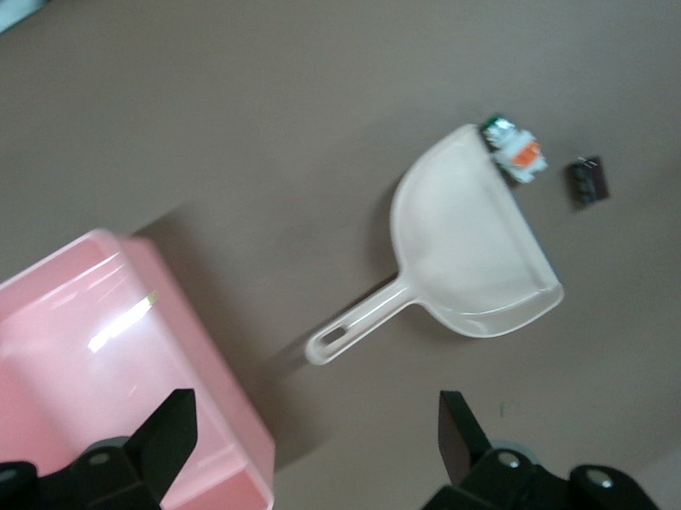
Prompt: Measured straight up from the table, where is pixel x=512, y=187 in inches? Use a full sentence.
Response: Measured up from the table, pixel x=512, y=187 is at 0.0 inches.

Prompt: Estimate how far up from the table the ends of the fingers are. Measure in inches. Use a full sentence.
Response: The fingertips are 12.9 inches off the table.

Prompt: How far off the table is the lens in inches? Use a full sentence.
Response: The camera is 19.1 inches above the table.

